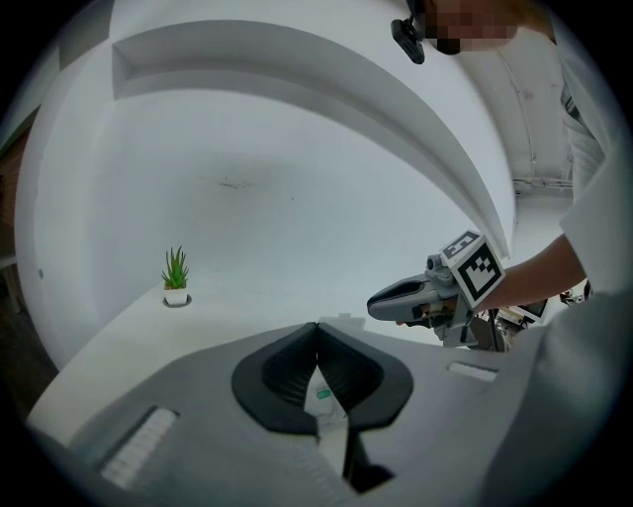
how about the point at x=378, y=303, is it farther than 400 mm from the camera nope
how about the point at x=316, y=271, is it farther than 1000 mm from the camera nope
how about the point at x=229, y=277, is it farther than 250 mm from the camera yep
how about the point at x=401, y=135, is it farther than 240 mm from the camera yep
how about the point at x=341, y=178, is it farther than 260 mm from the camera yep
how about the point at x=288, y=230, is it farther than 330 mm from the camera yep
